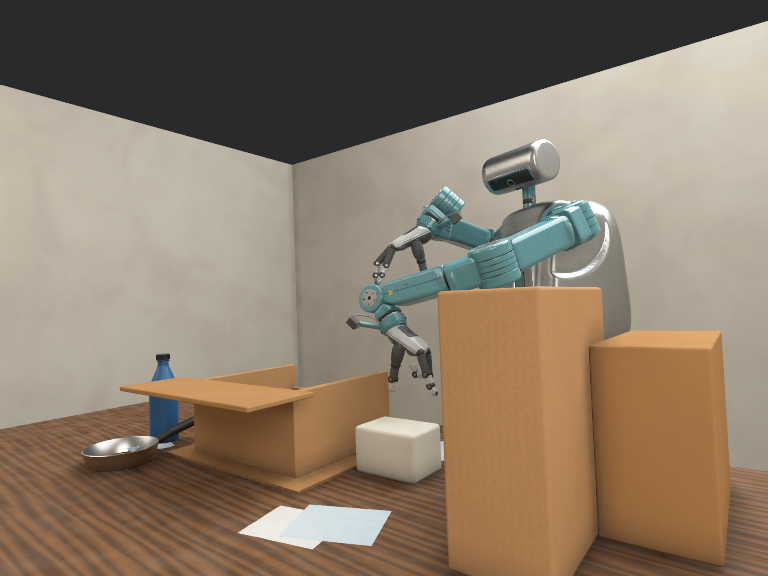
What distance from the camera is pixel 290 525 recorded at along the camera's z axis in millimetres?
714

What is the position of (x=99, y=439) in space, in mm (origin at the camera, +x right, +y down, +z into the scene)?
(-746, 397, 1249)

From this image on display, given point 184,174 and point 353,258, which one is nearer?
point 184,174

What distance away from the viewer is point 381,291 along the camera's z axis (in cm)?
106.9

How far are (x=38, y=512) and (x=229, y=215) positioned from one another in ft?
8.799

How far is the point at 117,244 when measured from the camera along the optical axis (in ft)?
8.819

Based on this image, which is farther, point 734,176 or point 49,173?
point 49,173

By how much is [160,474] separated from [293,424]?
1.029ft

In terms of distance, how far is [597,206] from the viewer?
1.249 meters

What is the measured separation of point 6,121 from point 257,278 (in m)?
1.636

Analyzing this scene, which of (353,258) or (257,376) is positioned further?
(353,258)

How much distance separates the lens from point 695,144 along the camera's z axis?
215.0 cm

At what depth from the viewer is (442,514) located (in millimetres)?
734

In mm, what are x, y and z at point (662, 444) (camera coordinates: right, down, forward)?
(350, 197, 600)

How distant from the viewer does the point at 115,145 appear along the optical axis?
8.879 feet

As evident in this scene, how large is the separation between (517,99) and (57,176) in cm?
248.6

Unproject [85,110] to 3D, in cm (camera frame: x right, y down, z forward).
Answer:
(-162.2, -96.5, 259.0)

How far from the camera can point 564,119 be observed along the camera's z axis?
2.499 metres

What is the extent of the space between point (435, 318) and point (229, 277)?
4.700ft

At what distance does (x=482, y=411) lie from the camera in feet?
1.815

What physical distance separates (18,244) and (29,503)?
1971 millimetres

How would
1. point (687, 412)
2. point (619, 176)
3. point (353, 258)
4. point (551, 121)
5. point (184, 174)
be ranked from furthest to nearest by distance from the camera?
point (353, 258) > point (184, 174) > point (551, 121) > point (619, 176) > point (687, 412)

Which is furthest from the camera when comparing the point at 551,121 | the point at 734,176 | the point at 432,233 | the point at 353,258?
the point at 353,258
